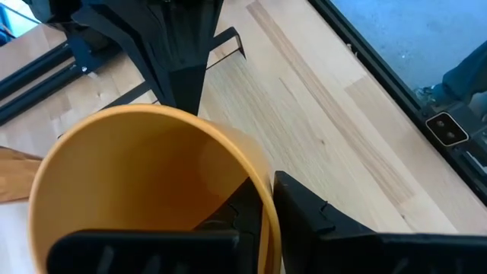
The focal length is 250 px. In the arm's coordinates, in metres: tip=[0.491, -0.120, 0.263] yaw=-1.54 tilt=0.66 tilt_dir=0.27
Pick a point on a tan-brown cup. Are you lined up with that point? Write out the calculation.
Tan-brown cup: at (142, 170)
Where the gripper would land if lowered vertically: (287, 204)
Gap right in the image ≈ -0.070 m
Gap up in the image ≈ 0.009 m
Image right, in the arm's axes = (cos(yaw), sin(yaw)) = (cos(-1.54), sin(-1.54)) = (0.031, -1.000)
Image up, in the arm's axes = (-sin(yaw), cos(yaw)) = (1.000, 0.031)
Move = gap right × image right + gap up × image up = -0.070 × (0.031, -1.000) + 0.009 × (1.000, 0.031) = (0.007, 0.070) m
Goal = tip + move = (0.491, -0.120) + (0.007, 0.070) = (0.498, -0.050) m
Length of the move = √(0.007² + 0.070²) = 0.070 m
Lined up (within 0.02 m)? 0.070 ≥ 0.02, so no
